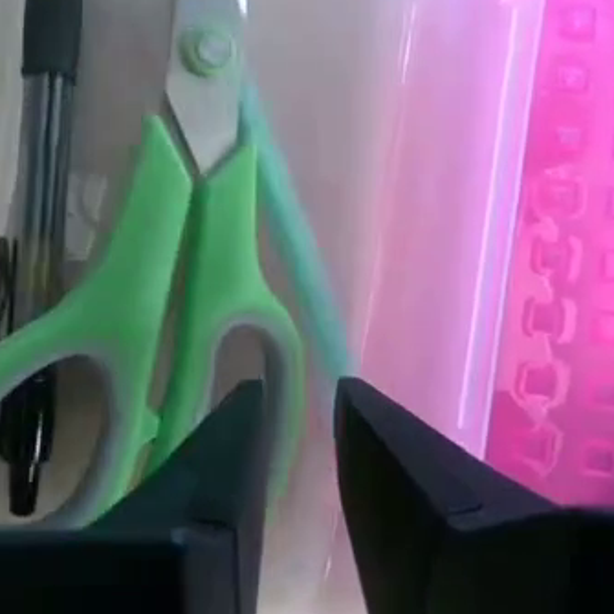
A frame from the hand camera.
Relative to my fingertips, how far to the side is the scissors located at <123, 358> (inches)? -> Left by 1.3 inches
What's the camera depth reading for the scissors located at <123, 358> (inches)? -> 4.4 inches
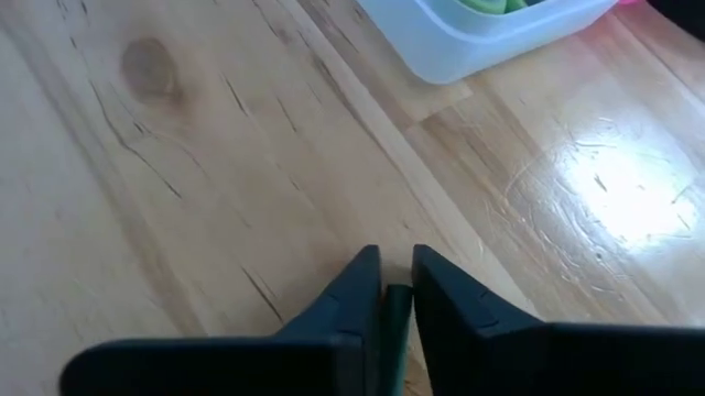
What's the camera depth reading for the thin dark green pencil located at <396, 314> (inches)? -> 4.0 inches
